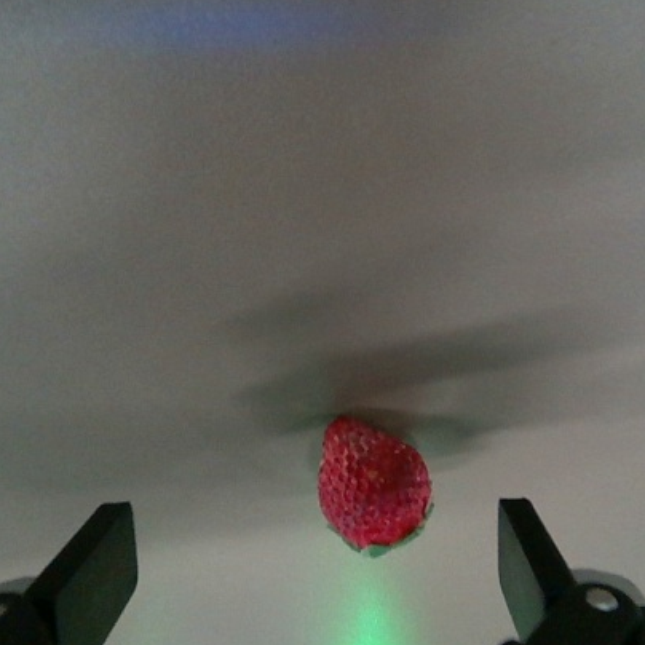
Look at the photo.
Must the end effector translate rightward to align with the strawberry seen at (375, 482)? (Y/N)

Y.

